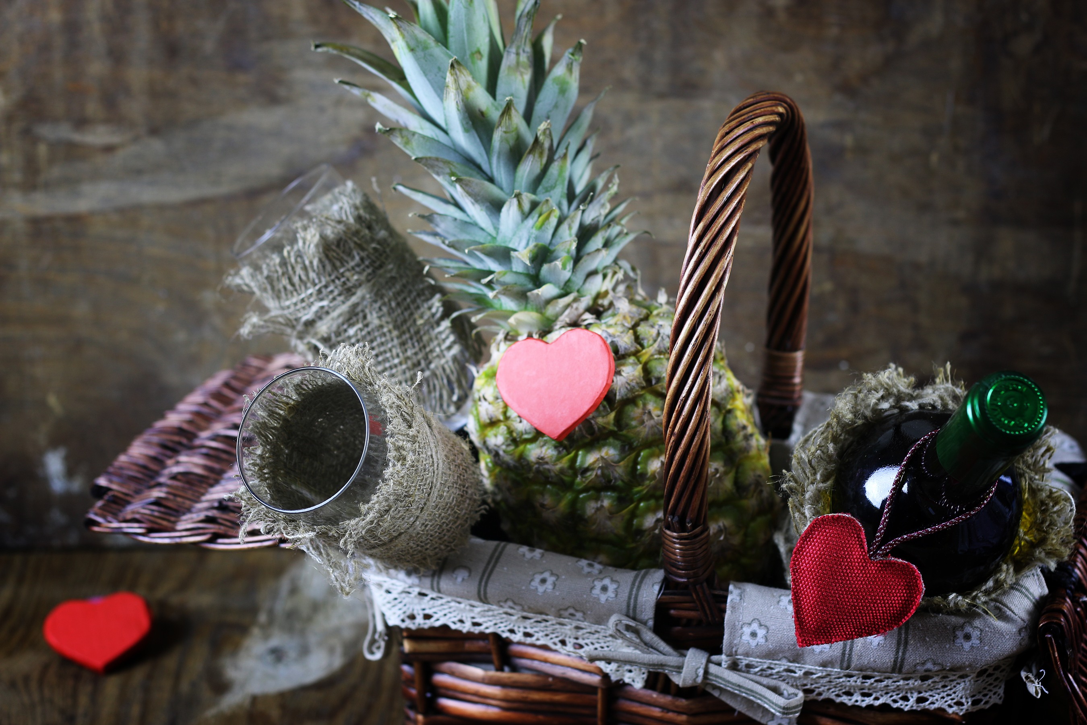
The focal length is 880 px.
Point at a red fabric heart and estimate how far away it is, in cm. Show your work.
Pixel: (847, 585)
Endpoints: (792, 551), (906, 620)
Size in pixels = √((906 − 792)² + (620 − 551)²) = 133 px
Physical size ≈ 4.8 cm
Depth = focal length × physical size ÷ size in pixels = 880 × 4.8 ÷ 133 = 31.8 cm
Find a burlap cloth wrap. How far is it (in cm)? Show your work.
Pixel: (932, 396)
Endpoints: (812, 431), (1071, 539)
Size in pixels = √((1071 − 812)² + (539 − 431)²) = 281 px
Physical size ≈ 11.2 cm
Depth = focal length × physical size ÷ size in pixels = 880 × 11.2 ÷ 281 = 35.1 cm
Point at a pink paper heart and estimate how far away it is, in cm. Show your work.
Pixel: (556, 380)
Endpoints: (502, 399), (614, 358)
Size in pixels = √((614 − 502)² + (399 − 358)²) = 119 px
Physical size ≈ 5.0 cm
Depth = focal length × physical size ÷ size in pixels = 880 × 5.0 ÷ 119 = 37.0 cm
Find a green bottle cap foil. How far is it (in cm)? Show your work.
Pixel: (990, 431)
Endpoints: (949, 494), (1030, 378)
Size in pixels = √((1030 − 949)² + (494 − 378)²) = 141 px
Physical size ≈ 4.4 cm
Depth = focal length × physical size ÷ size in pixels = 880 × 4.4 ÷ 141 = 27.5 cm
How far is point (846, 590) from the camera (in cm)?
32.3
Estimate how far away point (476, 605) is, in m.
0.39
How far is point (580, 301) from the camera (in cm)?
40.9
